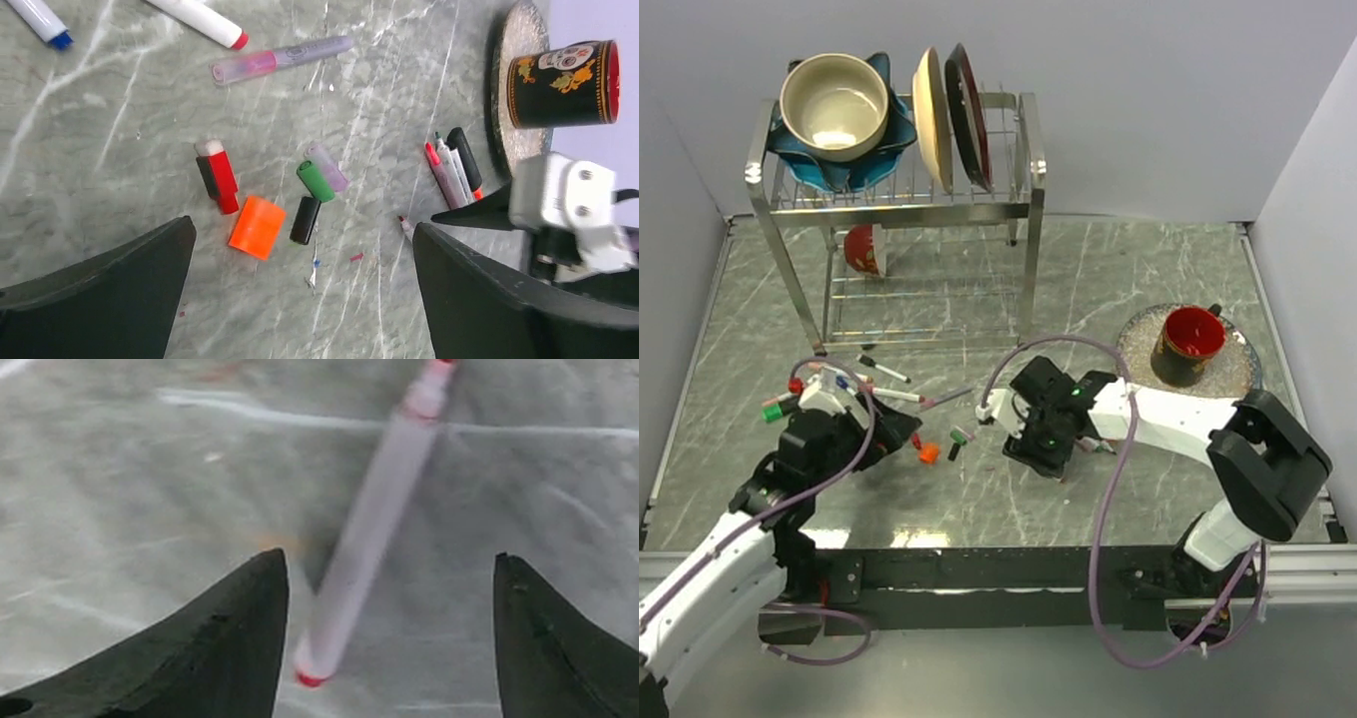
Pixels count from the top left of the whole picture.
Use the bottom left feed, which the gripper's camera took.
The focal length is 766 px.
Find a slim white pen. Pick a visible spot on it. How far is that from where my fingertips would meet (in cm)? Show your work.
Where the fingertips would meet: at (385, 571), depth ≈ 14.9 cm
Slim white pen: at (375, 511), depth ≈ 15.7 cm
Ahead = object depth - fingertip depth = 15.7 - 14.9 = 0.8 cm
Right of the fingertips ≈ -0.2 cm
Down from the fingertips ≈ -1.1 cm
Total distance = sqrt(ahead^2 + right^2 + down^2) = sqrt(0.8^2 + (-0.2)^2 + (-1.1)^2) = 1.4 cm
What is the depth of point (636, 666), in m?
0.090
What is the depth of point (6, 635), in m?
0.179
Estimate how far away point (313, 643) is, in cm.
17.7
